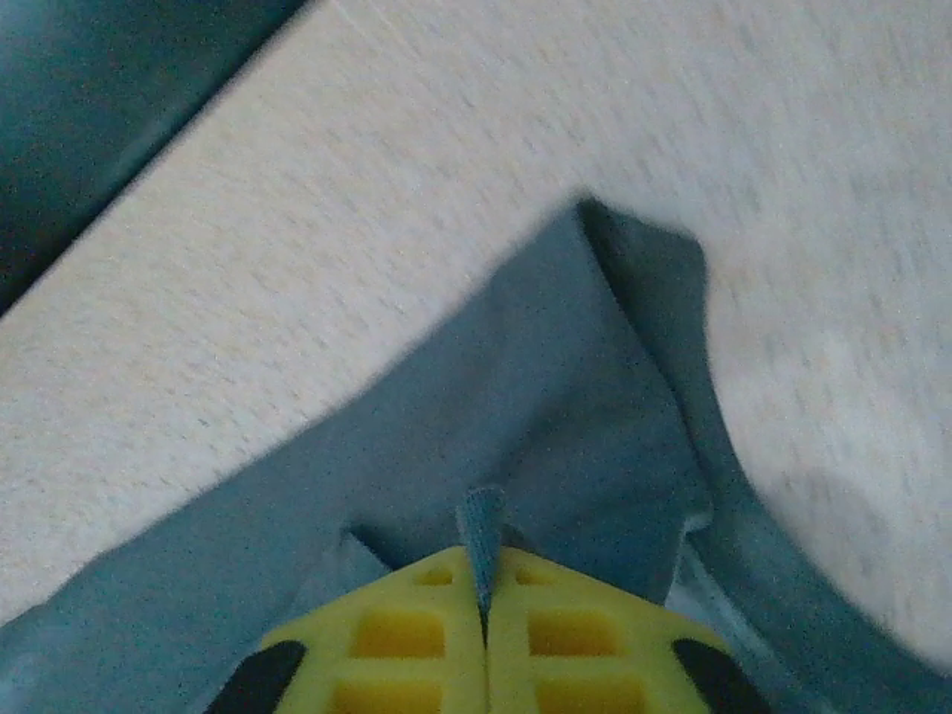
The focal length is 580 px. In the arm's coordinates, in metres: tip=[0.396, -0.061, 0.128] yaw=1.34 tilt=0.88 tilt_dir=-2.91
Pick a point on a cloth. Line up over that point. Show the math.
Cloth: at (563, 393)
Spot straight below the gripper: (653, 560)
Offset right in the image ≈ -0.026 m
Offset up in the image ≈ 0.059 m
Image right, in the arm's axes = (cos(yaw), sin(yaw)) = (cos(1.34), sin(1.34)) = (0.229, 0.973)
Image up, in the arm's axes = (-sin(yaw), cos(yaw)) = (-0.973, 0.229)
Move = offset right * image right + offset up * image up = -0.026 * (0.229, 0.973) + 0.059 * (-0.973, 0.229) = (-0.063, -0.012) m
New position = tip + move = (0.396, -0.061) + (-0.063, -0.012) = (0.333, -0.073) m
Length of the move = sqrt((-0.063)^2 + (-0.012)^2) = 0.064 m
Already lined up (within 0.02 m)? 0.064 >= 0.02, so no
